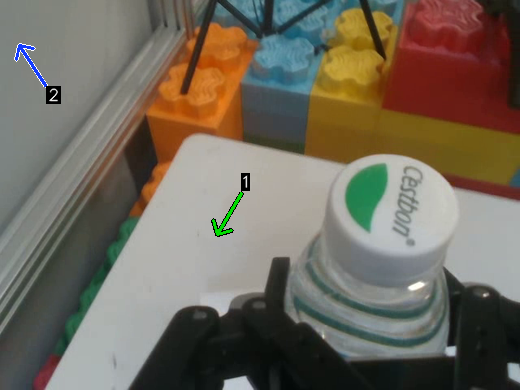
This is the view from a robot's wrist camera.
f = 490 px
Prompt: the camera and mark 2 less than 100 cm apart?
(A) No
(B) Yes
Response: (B) Yes

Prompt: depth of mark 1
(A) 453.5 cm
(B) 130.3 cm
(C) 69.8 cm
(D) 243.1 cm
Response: (C) 69.8 cm

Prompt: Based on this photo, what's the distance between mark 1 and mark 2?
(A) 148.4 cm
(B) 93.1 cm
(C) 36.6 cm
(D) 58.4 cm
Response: (C) 36.6 cm

